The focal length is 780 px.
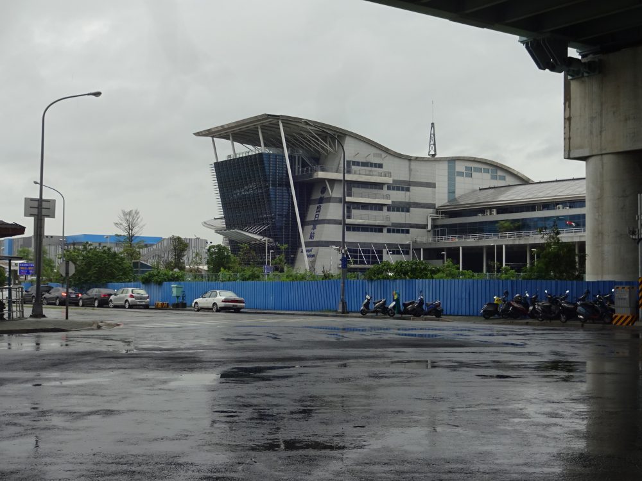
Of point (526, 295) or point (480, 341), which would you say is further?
point (526, 295)

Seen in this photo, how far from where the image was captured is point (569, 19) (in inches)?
1323

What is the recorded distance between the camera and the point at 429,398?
984cm

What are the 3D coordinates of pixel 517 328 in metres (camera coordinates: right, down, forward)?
(7.22, 3.24, 28.75)

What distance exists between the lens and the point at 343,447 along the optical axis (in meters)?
6.83

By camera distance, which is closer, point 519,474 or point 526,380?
point 519,474

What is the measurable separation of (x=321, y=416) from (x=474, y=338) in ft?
47.5

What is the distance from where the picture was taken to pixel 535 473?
588 cm

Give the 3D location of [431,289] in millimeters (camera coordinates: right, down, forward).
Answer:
(6026, 2673, 42656)

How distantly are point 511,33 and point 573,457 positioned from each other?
104 feet

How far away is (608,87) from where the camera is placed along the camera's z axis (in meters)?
35.6

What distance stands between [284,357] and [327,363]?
5.09ft

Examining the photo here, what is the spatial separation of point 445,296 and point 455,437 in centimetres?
3481

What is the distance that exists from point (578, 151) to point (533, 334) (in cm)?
1508

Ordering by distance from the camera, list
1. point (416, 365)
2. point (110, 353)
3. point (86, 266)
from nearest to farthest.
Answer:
point (416, 365)
point (110, 353)
point (86, 266)

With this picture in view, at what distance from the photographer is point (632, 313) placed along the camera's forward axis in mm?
30859

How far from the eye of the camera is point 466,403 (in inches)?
370

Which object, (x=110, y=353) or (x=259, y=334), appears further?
(x=259, y=334)

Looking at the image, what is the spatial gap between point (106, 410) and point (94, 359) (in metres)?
6.78

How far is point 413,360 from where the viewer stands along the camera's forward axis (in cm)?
1499

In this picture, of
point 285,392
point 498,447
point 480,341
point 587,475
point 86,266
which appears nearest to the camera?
point 587,475

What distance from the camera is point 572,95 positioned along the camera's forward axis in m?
37.0

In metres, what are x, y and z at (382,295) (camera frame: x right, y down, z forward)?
(3.59, 3.21, 45.38)
